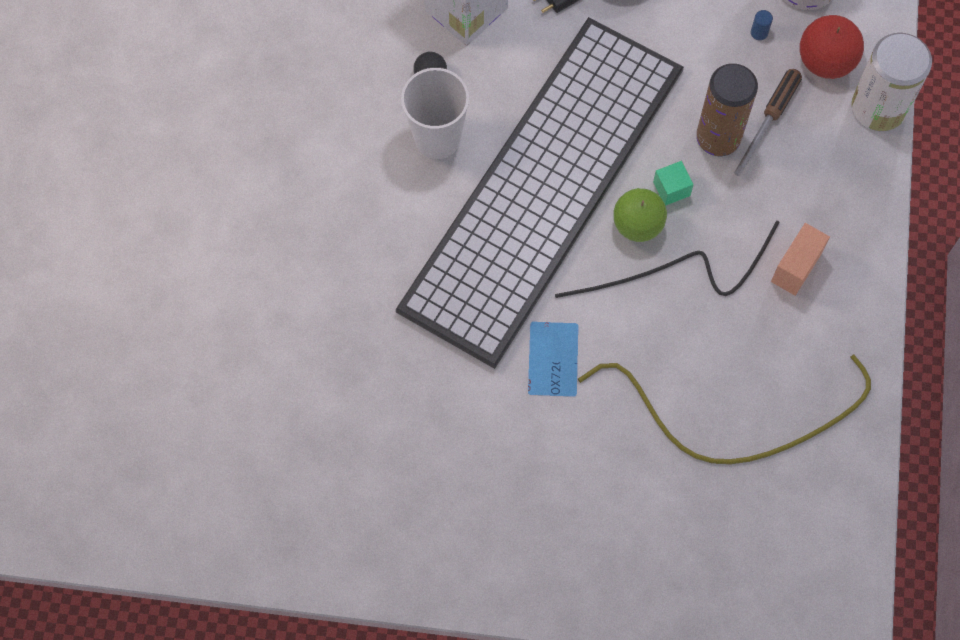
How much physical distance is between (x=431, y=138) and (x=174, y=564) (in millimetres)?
546

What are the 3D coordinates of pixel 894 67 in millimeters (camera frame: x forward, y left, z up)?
(1850, -458, 279)

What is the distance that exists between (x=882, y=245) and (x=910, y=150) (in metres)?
0.127

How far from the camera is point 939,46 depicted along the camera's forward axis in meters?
3.032

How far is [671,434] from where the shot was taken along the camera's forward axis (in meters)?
1.830

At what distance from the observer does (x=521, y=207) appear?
191.2 cm

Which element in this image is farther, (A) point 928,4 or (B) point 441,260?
(A) point 928,4

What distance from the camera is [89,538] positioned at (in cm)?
179.9

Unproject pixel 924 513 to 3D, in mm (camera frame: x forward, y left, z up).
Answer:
(2739, -727, -317)

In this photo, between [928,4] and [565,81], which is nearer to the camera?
[565,81]

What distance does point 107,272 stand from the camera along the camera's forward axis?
190.3cm

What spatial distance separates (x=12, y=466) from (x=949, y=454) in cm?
155.4

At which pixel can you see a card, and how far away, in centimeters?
[553, 359], 186.4 centimeters

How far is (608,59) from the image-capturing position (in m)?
1.973

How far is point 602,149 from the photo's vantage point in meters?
1.935

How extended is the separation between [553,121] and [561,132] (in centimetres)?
1.7

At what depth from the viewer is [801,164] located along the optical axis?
1944mm
